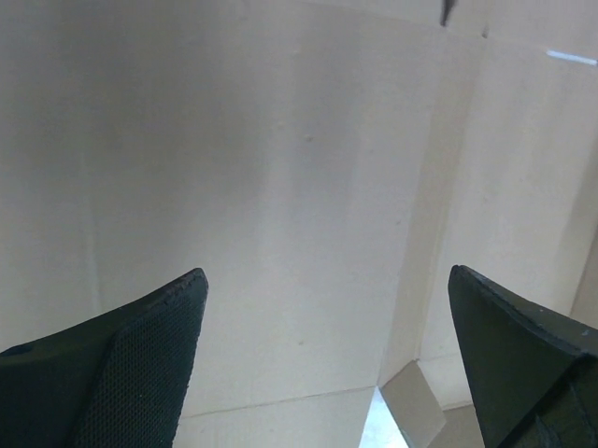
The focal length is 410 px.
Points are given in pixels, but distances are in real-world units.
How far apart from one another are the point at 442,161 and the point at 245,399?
9.00 inches

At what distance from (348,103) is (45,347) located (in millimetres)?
215

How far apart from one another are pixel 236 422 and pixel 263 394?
30 mm

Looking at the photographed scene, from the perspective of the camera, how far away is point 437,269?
1.047 ft

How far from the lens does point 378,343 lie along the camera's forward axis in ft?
1.067

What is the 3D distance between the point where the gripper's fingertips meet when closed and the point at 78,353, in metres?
0.089

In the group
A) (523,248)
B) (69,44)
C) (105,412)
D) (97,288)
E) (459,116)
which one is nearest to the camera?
(105,412)

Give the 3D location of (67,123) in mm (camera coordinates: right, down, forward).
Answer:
(-117, -51, 214)

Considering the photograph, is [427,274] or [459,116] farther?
[427,274]

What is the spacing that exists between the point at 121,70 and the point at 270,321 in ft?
0.593

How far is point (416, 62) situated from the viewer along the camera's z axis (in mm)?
257

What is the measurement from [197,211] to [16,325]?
0.390 feet

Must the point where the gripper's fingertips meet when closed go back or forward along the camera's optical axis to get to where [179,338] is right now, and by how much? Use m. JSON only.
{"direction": "back", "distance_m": 0.026}

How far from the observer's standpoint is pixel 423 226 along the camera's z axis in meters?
0.301

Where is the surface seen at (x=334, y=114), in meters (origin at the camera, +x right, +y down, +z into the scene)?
(0.022, -0.069, 0.253)

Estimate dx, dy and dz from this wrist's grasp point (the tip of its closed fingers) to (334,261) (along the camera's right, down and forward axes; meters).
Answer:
(0.014, 0.008, 0.139)

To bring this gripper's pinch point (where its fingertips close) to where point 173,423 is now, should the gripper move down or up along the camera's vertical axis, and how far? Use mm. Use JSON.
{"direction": "down", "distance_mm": 39}

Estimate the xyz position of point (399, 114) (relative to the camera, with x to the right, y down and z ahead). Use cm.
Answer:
(6.8, -7.3, 26.5)

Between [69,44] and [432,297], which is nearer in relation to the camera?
[69,44]

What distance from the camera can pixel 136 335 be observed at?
9.7 centimetres

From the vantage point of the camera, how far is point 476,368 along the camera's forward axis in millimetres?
117

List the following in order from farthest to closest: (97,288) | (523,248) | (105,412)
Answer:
(523,248), (97,288), (105,412)

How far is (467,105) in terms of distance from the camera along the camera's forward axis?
279 mm

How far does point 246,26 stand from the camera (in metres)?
0.222

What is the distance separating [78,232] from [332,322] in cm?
17.8

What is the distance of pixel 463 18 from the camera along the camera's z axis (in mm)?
257

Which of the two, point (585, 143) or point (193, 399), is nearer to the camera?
point (193, 399)
